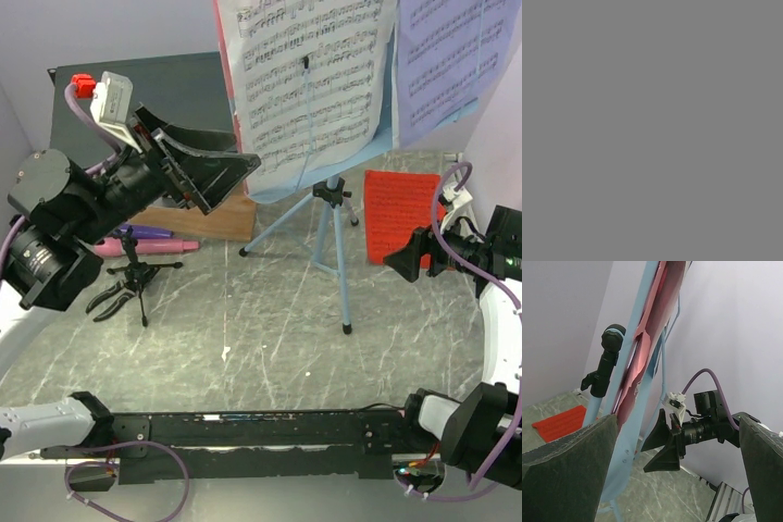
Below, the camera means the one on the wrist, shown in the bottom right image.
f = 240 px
[request] How far is the red sheet @ (660, 310) from the end of the gripper fingers? Tell me briefly.
[reply] Approximately 2.6 inches.
